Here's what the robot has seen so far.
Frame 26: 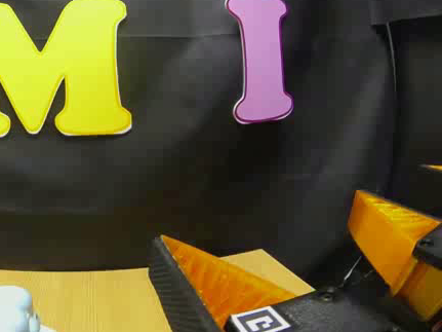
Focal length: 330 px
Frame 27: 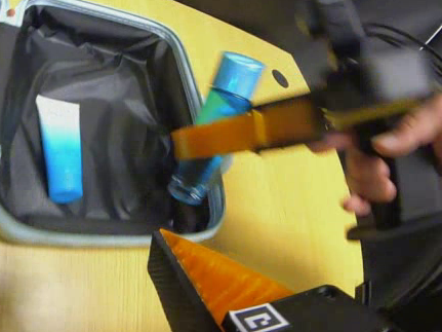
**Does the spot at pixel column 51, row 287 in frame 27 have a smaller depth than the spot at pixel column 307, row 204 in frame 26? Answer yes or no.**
yes

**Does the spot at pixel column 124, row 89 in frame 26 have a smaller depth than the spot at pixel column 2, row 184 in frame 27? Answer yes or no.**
no

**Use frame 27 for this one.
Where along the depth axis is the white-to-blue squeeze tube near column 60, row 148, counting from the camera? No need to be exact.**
approximately 271 mm

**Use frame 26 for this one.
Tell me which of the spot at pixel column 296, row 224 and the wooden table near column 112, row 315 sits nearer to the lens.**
the wooden table near column 112, row 315

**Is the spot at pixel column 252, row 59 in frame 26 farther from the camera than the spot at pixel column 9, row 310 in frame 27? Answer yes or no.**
yes

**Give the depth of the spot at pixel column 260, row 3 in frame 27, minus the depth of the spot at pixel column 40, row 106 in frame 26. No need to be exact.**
156 mm

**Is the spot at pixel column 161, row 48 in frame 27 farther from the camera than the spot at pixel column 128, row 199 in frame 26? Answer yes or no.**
no

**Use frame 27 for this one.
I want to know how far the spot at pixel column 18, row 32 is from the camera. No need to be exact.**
approximately 244 mm

